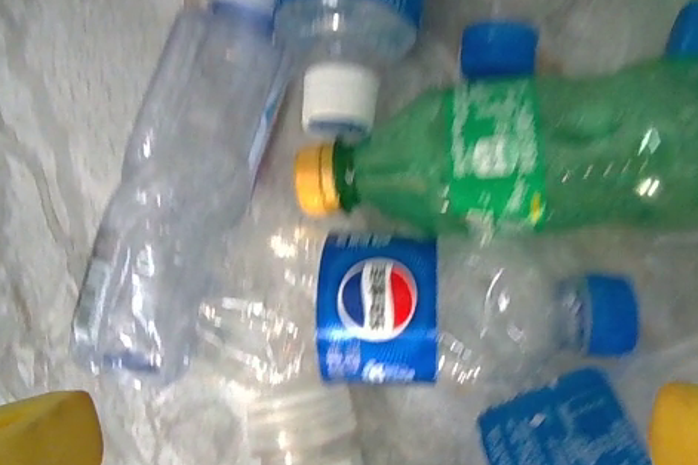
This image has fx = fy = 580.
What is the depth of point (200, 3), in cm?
30.5
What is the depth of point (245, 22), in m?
0.255
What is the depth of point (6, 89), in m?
0.322
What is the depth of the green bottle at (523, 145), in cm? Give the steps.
True size: about 5.3 cm
Endpoints: (522, 78), (526, 231)
Size in the image = sqrt((526 - 522)^2 + (231 - 78)^2) = 153 px
Depth = focal length * true size / size in the image = 580 * 5.3 / 153 = 20.1 cm
